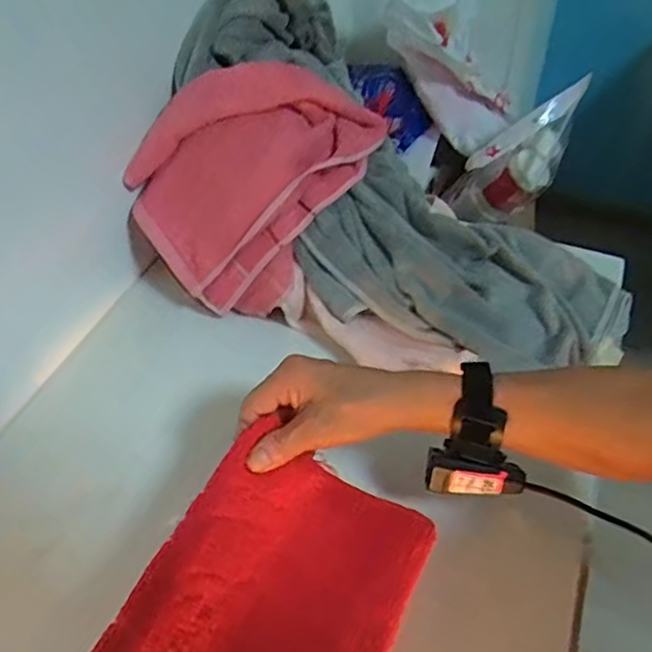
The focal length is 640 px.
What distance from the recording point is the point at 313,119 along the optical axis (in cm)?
63.2

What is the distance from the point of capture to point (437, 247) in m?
0.624

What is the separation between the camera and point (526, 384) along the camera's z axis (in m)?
0.434

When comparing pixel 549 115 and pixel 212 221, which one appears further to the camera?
pixel 549 115

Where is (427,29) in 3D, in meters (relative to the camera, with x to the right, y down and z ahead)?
(0.133, -0.391, 0.832)

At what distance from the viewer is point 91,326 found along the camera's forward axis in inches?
25.12

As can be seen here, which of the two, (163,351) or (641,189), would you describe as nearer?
(163,351)

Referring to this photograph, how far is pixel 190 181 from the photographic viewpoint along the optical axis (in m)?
0.636

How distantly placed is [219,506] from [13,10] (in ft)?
2.171

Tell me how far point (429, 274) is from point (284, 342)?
0.531 feet

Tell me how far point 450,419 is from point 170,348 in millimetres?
317

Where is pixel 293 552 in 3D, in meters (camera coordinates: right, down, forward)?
(-0.023, 0.158, 0.448)

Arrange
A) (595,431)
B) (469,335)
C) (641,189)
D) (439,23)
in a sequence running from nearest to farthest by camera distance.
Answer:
1. (595,431)
2. (469,335)
3. (439,23)
4. (641,189)

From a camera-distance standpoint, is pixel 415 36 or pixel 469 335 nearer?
pixel 469 335

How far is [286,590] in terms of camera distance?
0.434 metres

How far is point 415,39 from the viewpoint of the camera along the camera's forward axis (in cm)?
88.1

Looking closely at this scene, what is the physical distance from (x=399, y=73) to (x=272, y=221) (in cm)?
44.0

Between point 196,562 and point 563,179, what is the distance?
3.060ft

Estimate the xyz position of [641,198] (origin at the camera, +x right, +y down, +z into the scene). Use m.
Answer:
(0.558, -0.226, 1.118)

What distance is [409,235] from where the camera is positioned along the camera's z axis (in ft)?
2.061

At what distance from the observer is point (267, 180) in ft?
2.110

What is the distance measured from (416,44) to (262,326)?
0.499m

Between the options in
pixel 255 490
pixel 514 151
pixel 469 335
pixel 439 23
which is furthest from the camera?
pixel 439 23
